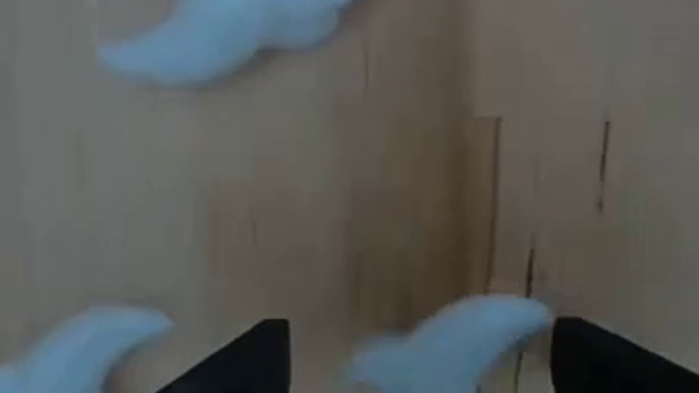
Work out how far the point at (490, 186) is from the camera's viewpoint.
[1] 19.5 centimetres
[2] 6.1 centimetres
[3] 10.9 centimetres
3
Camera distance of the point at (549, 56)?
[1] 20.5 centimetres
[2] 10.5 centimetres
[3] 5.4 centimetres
2
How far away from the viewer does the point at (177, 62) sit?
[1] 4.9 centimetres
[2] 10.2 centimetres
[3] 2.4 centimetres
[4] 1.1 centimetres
2
